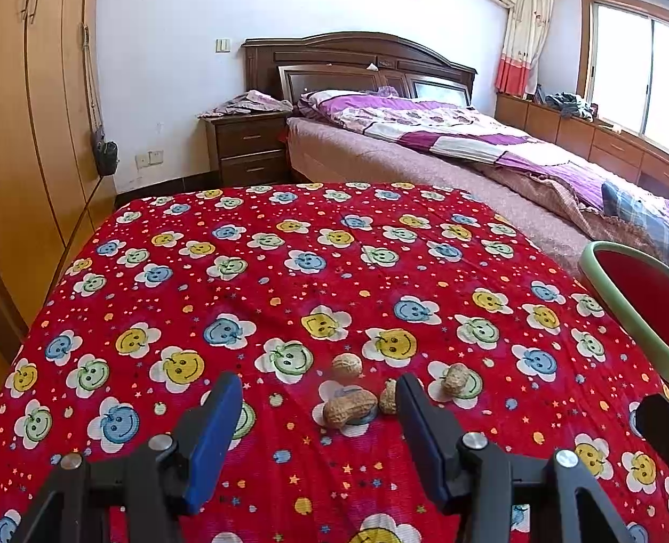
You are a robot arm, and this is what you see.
Which is closer to the camera if you compare the point at column 251, row 352 and the point at column 225, row 476? Answer in a sentence.
Answer: From the camera's viewpoint, the closer of the point at column 251, row 352 and the point at column 225, row 476 is the point at column 225, row 476.
For this image, is the point at column 112, row 451 less than 3.9 in away from the camera?
Answer: No.
Judging from the image, how far is the point at column 407, row 413 from the point at column 153, row 81? Answer in a sentence.
Answer: The distance separating the point at column 407, row 413 and the point at column 153, row 81 is roughly 82.1 in.
Say the depth of the point at column 153, row 81. Answer in a sentence.
Answer: The point at column 153, row 81 lies at roughly 57.5 in from the camera.
If you stretched a string from the point at column 225, row 476 straight to the point at column 251, row 352, how long would it be? Answer in a sentence.
Answer: Measured point to point, the point at column 225, row 476 and the point at column 251, row 352 are 3.4 in apart.
Estimate how far from the lens the point at column 407, row 413 is. Answer in a sentence.
Answer: The point at column 407, row 413 lies at roughly 3.9 in from the camera.
Depth estimate for the point at column 428, row 156, please. Answer in a sentence.
Answer: The point at column 428, row 156 appears at a camera distance of 44.1 in.
How far away does the point at column 440, row 518 sit from the point where this was shot? Answer in a sentence.
Answer: The camera sees the point at column 440, row 518 at a depth of 4.7 in.
